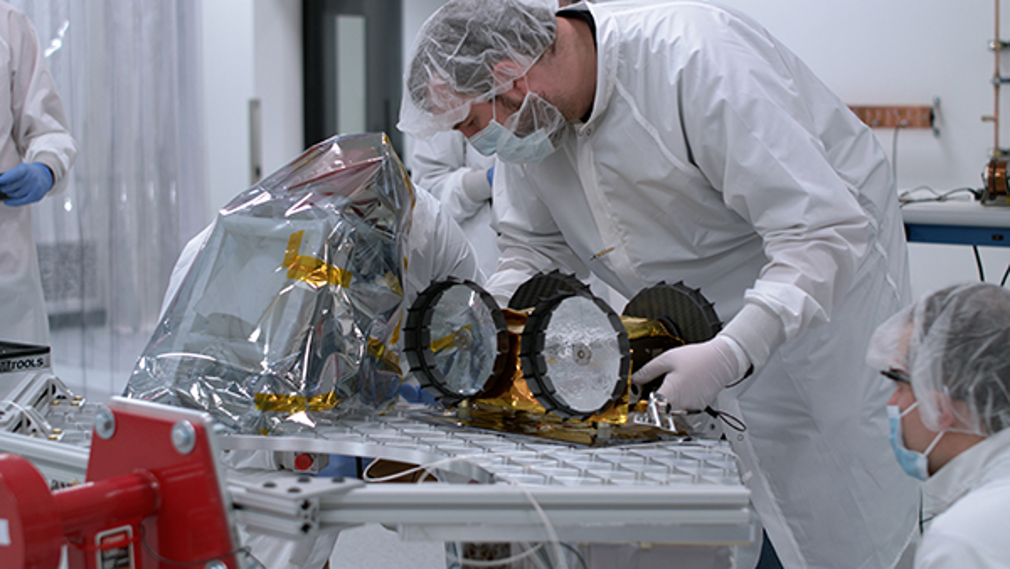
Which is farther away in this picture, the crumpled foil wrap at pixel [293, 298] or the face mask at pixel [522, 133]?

the face mask

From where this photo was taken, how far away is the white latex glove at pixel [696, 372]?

2.05 m

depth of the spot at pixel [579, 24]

2.45 m

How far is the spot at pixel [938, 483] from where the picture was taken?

1.99 m

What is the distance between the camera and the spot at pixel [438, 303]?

2.22 m

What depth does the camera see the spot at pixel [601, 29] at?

2.38 m

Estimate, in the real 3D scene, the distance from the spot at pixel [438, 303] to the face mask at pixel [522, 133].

0.39 m

